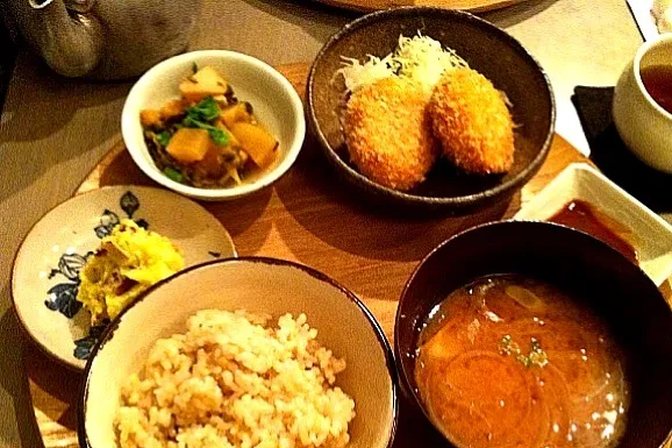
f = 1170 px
Find the distance between the shredded cabbage and the camera. Use cm. Roughly is fine. -> 60 cm
Is the brown ceramic bowl at column 591, row 286 further away from the camera than the spot at column 629, row 163? -> No
distance from camera to the spot at column 181, row 329 (cm)? Roughly is fine. -> 48 cm
Kindly provide the distance between the shredded cabbage at column 404, row 64 and the brown ceramic bowl at column 591, row 286. Use cm. Roughly is fine. -> 16 cm
